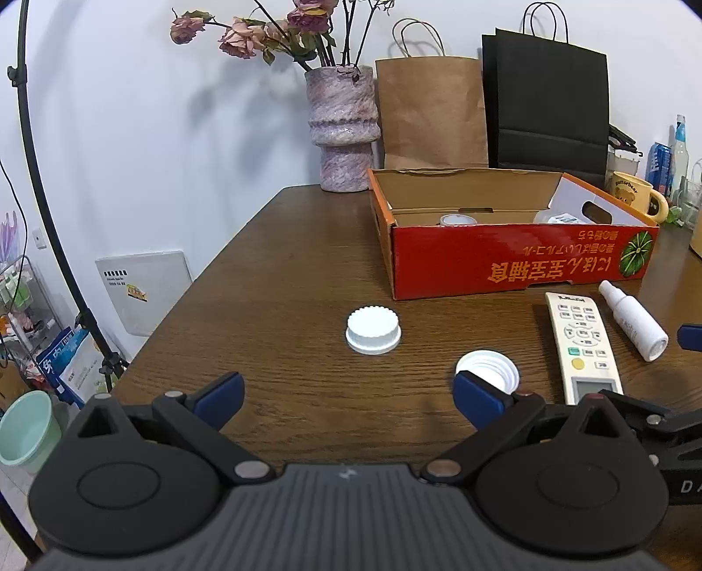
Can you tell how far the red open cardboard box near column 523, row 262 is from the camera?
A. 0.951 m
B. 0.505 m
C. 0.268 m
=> C
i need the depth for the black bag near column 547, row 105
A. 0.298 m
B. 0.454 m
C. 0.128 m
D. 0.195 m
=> B
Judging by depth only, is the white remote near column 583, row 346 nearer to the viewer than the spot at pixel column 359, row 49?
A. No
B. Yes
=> B
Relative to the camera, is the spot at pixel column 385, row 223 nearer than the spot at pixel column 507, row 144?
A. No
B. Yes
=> B
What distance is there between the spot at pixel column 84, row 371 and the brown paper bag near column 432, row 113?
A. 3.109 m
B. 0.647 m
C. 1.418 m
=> C
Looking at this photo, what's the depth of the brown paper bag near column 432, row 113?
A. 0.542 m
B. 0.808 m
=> A
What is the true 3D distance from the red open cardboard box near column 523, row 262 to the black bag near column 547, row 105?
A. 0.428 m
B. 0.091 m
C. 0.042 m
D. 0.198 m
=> A
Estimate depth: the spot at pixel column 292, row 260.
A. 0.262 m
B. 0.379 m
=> B
